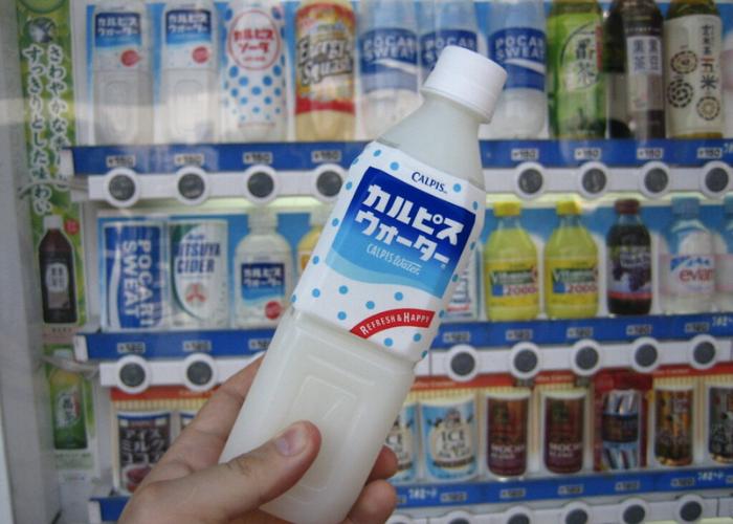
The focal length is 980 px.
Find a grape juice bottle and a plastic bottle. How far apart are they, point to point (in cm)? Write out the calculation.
Grape juice bottle: at (628, 262), depth ≈ 130.6 cm
Plastic bottle: at (510, 268), depth ≈ 128.2 cm
Gap across the image ≈ 16.2 cm
Depth gap = 130.6 - 128.2 = 2.4 cm
Straight-line distance = sqrt(gap across the image^2 + depth gap^2) = sqrt(16.2^2 + 2.4^2) = 16.4 cm
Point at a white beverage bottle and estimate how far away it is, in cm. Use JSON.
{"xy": [262, 273], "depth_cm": 125.8}
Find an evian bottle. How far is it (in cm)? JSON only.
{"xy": [687, 262], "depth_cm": 131.6}
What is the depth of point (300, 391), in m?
0.89
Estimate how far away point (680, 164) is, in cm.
126.5
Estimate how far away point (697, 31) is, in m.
1.29
